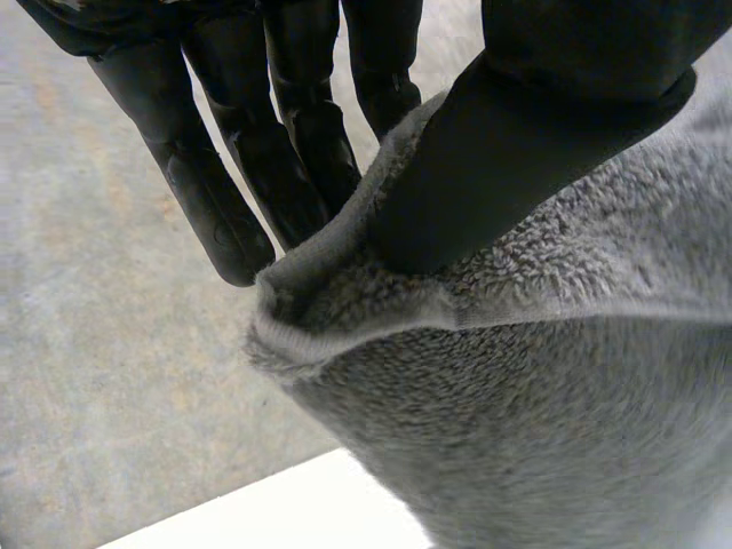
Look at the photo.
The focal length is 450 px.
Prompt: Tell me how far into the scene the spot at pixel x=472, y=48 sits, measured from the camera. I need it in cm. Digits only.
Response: 71.4

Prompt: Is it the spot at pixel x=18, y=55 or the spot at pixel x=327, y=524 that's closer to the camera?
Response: spot at pixel x=327, y=524

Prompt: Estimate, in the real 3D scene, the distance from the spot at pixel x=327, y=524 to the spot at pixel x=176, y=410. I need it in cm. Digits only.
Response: 27.8

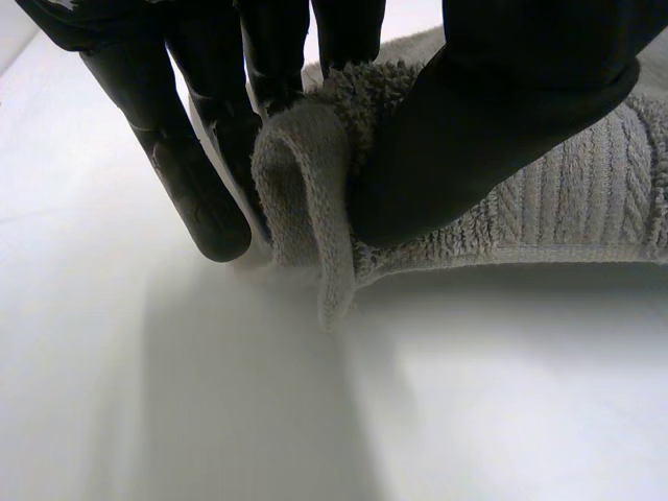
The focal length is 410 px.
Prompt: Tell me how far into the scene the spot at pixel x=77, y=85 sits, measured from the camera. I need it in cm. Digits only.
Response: 41.2

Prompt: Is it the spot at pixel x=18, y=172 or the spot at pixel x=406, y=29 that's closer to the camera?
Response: spot at pixel x=18, y=172

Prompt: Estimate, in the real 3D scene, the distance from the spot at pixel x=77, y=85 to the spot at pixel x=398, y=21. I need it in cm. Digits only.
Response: 33.6

